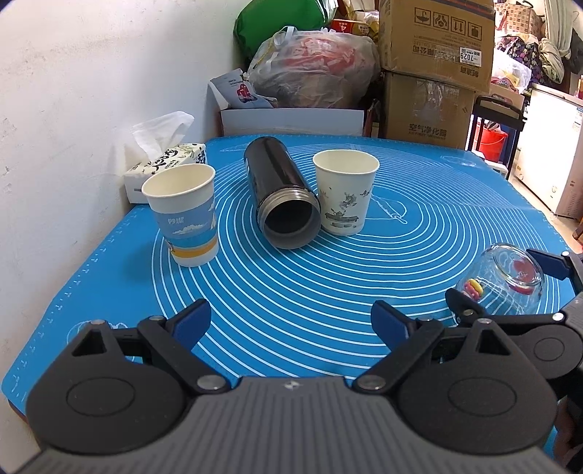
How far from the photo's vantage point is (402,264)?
261mm

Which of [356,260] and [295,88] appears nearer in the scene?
[356,260]

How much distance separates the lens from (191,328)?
0.368ft

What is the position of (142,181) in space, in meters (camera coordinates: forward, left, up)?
(0.349, 0.220, 0.082)

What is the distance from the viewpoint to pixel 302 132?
643 mm

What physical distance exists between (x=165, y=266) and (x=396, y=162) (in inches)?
17.55

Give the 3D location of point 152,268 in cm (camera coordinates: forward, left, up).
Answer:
(26.1, 15.0, -3.3)

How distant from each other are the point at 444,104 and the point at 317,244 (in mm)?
603

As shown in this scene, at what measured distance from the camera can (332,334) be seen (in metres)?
0.200

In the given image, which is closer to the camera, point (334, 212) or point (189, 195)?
point (189, 195)

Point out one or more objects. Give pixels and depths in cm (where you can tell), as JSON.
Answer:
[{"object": "blue-printed paper cup", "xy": [186, 215], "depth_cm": 22.5}, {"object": "white paper cup", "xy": [344, 191], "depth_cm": 26.5}, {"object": "mat", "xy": [291, 291], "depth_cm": 23.8}, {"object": "black flask", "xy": [278, 193], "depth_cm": 25.4}, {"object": "tissue box", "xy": [160, 164]}]

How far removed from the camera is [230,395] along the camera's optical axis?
5.4cm

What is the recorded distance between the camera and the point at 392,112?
25.36 inches

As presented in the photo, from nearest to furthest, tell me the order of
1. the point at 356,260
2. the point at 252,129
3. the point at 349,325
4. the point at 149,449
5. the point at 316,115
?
the point at 149,449, the point at 349,325, the point at 356,260, the point at 316,115, the point at 252,129

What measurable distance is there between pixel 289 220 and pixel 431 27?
0.568 m

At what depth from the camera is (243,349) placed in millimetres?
189

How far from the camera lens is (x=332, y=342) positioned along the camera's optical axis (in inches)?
7.62

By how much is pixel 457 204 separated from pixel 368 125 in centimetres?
37.5
